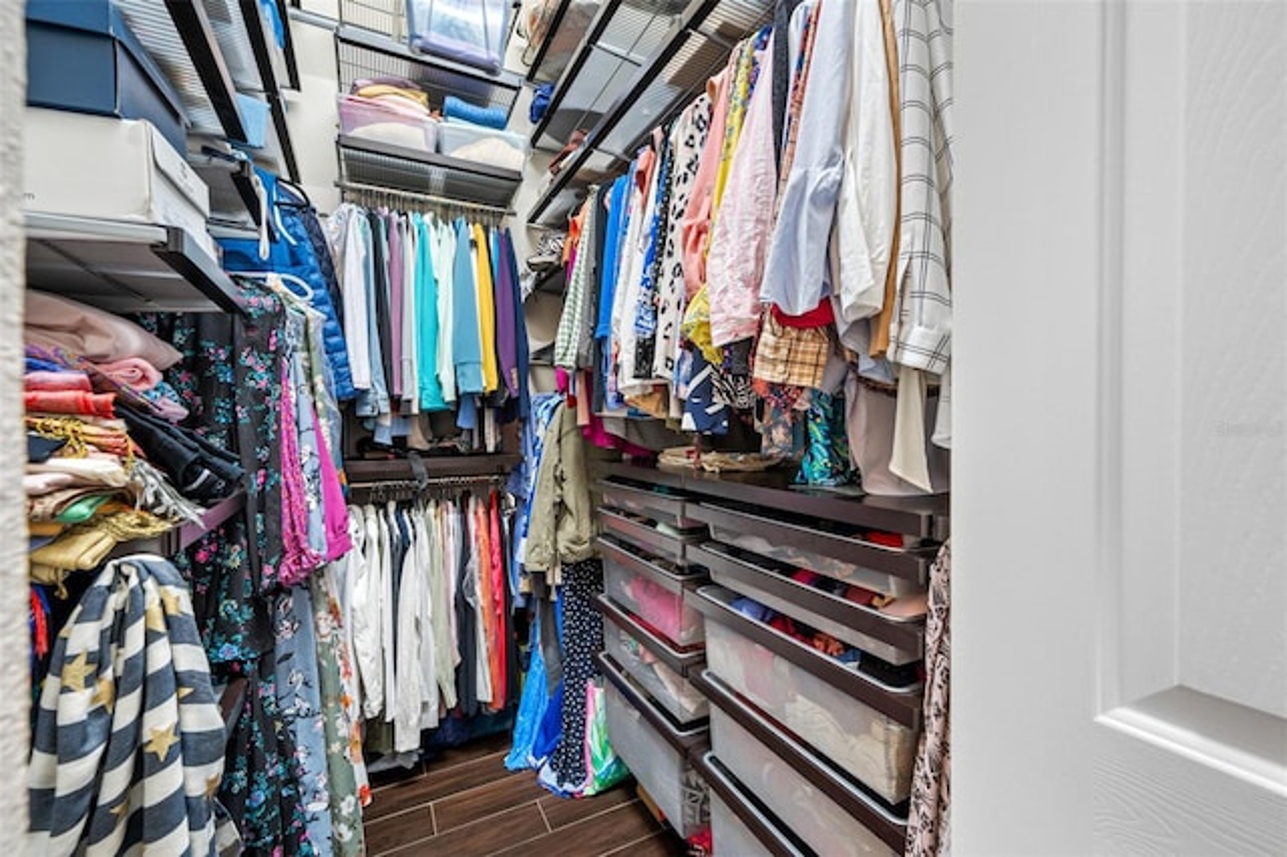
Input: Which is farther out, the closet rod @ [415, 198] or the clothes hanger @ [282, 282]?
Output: The closet rod.
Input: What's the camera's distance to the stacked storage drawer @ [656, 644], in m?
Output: 1.622 metres.
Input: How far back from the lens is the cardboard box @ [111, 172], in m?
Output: 0.838 metres.
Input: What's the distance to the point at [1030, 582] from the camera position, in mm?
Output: 587 millimetres.
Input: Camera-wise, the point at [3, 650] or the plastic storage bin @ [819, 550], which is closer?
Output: The point at [3, 650].
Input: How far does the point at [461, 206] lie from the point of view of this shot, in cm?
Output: 229.8 centimetres.
